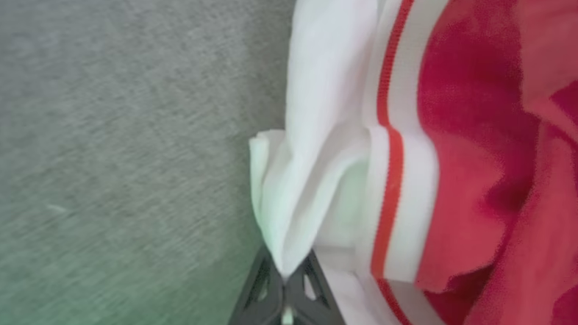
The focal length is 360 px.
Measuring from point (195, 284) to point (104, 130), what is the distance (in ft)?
0.18

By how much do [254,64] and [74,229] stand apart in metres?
0.08

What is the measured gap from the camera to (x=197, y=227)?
0.11 m

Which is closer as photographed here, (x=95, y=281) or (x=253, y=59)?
(x=95, y=281)

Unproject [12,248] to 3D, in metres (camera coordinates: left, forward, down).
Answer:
(0.075, 0.094, 0.023)

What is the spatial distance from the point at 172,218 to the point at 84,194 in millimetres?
25

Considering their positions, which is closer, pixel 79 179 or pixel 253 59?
pixel 79 179

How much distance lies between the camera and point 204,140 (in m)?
0.12

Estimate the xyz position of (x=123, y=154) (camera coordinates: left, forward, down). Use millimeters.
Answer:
(50, 109, -2)

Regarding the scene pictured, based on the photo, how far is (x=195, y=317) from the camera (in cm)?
10.4

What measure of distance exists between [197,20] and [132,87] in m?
0.03

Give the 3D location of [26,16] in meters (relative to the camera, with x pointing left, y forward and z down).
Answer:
(0.080, 0.112, -0.045)

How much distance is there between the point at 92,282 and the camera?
0.10 m

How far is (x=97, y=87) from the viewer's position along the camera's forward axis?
11.2 centimetres

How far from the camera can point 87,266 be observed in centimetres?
9.9

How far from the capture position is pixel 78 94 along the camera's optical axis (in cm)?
11.0

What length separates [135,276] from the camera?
0.10m

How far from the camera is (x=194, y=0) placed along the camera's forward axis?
130mm

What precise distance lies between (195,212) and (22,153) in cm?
5.1
